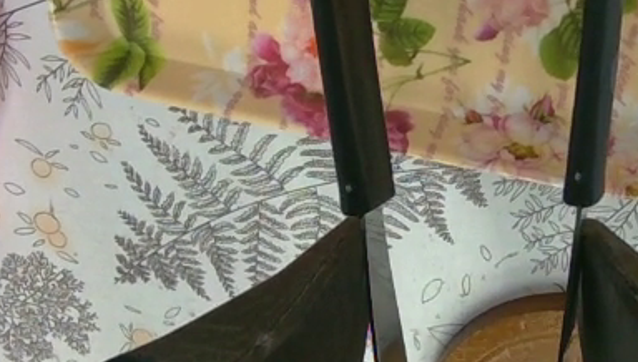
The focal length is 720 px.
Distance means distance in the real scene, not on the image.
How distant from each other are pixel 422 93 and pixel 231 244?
0.328 ft

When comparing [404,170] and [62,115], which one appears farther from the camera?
[62,115]

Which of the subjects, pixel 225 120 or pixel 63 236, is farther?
pixel 63 236

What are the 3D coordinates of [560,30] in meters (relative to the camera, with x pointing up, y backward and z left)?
(0.045, -0.202, -0.071)

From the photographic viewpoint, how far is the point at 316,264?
0.114 m

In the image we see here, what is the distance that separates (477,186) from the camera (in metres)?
0.237

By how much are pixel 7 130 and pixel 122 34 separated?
0.071 m

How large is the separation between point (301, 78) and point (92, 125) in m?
0.088

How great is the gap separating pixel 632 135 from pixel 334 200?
0.106m

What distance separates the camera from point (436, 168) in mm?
240

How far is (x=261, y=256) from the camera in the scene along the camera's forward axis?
28.2 cm

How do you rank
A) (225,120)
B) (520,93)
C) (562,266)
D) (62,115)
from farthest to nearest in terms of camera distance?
1. (62,115)
2. (225,120)
3. (562,266)
4. (520,93)

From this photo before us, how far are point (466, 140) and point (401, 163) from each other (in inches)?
1.17

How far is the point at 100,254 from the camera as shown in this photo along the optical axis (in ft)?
1.017

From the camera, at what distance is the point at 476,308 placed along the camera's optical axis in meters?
0.256

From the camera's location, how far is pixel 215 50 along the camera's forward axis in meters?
0.250

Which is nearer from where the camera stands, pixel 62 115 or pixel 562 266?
pixel 562 266

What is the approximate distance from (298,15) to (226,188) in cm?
7.4

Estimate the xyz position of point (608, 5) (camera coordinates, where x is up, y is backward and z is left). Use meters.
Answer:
(0.029, -0.112, -0.048)

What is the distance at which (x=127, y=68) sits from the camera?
25.7cm

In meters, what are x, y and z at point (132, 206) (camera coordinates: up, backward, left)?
(-0.009, -0.294, 0.068)

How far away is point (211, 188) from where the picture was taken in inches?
10.92

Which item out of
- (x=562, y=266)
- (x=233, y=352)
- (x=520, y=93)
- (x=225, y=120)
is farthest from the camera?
(x=225, y=120)
